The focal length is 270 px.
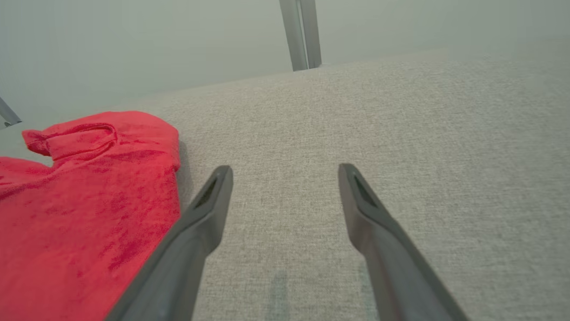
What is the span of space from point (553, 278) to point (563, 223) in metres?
0.04

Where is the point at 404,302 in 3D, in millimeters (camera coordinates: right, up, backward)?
(28, -33, -63)

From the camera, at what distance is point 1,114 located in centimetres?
83.8

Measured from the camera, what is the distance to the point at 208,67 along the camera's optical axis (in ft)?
2.21

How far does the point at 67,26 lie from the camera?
2.052 feet

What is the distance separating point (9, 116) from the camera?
848 mm

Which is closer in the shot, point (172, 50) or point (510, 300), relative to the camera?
point (510, 300)

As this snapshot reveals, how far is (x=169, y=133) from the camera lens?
22.2 cm

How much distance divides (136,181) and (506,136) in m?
0.26

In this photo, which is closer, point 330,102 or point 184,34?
point 330,102

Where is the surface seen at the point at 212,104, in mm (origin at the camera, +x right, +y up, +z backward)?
(-89, 69, -323)

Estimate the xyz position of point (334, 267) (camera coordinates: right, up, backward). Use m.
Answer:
(0.027, -0.058, -0.149)

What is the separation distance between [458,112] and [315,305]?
0.631 ft

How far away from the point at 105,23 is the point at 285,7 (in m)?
0.44

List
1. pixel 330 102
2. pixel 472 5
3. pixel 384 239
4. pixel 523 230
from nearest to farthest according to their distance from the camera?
1. pixel 384 239
2. pixel 523 230
3. pixel 330 102
4. pixel 472 5

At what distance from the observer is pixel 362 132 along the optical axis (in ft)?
0.74

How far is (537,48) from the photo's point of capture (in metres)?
0.29

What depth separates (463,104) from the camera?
230mm

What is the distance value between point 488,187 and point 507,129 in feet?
0.21

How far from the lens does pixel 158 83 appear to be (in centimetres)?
71.8

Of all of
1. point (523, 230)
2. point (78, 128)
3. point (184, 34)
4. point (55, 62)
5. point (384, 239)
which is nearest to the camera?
point (384, 239)

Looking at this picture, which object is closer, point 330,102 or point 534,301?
point 534,301

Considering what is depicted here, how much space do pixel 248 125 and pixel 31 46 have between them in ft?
2.69
